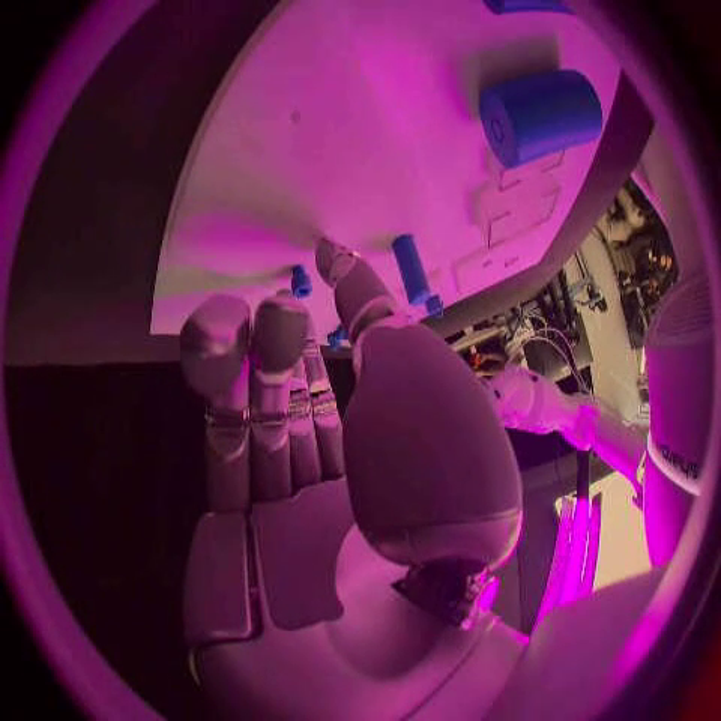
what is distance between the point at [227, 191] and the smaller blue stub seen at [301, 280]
0.062 m
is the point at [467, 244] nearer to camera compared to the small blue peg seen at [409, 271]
no
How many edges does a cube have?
Twelve edges.
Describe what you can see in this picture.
Your robotic hand reaches towards a pale table with several blue parts on it, all under a pink-purple tint, with a cluttered area of wires and equipment beyond.
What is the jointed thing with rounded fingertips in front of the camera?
It is your robotic hand.
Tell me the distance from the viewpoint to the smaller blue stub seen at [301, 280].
0.123 m
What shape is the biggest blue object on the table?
A cylinder.
